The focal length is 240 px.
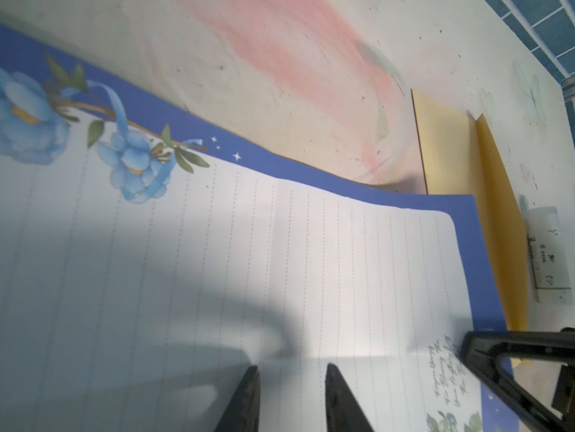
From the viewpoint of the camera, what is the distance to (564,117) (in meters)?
0.466

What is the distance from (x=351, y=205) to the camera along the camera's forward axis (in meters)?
0.137

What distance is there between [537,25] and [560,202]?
0.270 meters

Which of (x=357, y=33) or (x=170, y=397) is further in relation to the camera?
(x=357, y=33)

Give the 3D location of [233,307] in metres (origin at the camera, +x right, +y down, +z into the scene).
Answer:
(-0.022, 0.034, 0.095)

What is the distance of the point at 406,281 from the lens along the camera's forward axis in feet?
0.473

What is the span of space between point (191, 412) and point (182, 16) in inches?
5.91

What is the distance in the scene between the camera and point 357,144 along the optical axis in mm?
154

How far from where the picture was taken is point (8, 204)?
0.072 meters

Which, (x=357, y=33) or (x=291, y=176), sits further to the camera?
(x=357, y=33)

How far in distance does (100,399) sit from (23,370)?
0.069ft

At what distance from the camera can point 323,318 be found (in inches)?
4.40

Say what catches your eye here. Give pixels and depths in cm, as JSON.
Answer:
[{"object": "white glue stick", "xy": [548, 254], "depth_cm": 24.9}, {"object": "yellow envelope", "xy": [444, 149], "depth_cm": 20.9}, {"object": "sheet", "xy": [216, 262], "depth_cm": 9.6}]

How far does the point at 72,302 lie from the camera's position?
7.3 centimetres

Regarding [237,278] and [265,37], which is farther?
[265,37]

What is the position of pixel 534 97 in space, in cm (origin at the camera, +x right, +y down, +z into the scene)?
(38.4, -17.1, 38.5)

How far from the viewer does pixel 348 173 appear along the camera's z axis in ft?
0.476

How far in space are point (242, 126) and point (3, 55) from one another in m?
0.076
